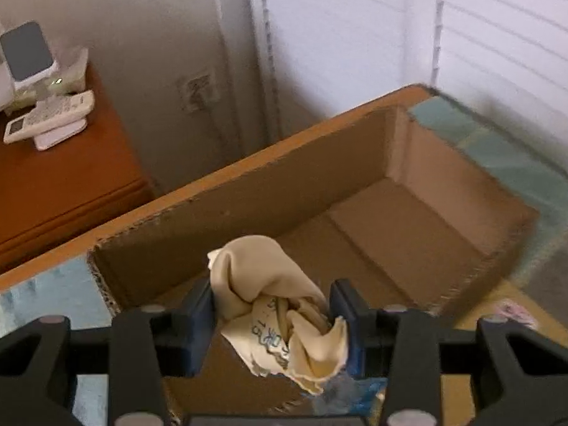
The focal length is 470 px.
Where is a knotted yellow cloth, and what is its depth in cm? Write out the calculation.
Position in the image: (272, 309)
Endpoints: (218, 249), (326, 380)
Size in the image = sqrt((326 - 218)**2 + (380 - 249)**2) = 170 px
Physical size ~ 5.0 cm
Distance = focal length * physical size / size in the image = 470 * 5.0 / 170 = 13.8 cm
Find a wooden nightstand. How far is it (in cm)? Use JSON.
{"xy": [12, 202], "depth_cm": 48.1}
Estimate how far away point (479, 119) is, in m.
0.433
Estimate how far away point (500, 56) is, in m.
0.381
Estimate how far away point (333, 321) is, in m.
0.126
